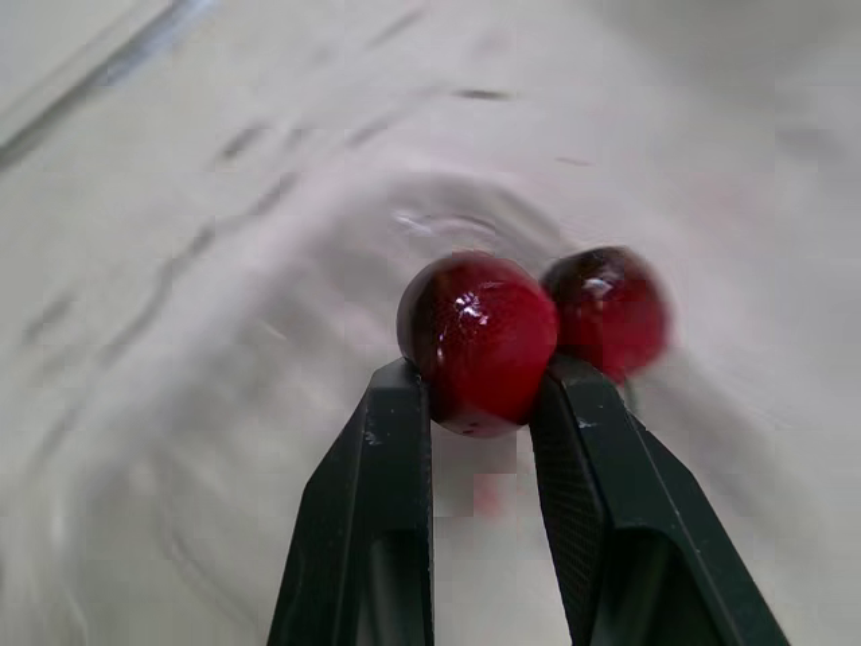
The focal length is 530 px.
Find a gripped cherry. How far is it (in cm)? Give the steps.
Pixel: (476, 322)
Edges: (439, 421), (503, 260)
Size in the image = √((503 − 439)² + (421 − 260)²) = 173 px
True size ≈ 2.8 cm
Distance = focal length × true size ÷ size in the image = 530 × 2.8 ÷ 173 = 8.6 cm
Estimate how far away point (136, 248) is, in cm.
11.9
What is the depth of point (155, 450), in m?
0.115
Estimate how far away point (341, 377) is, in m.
0.123
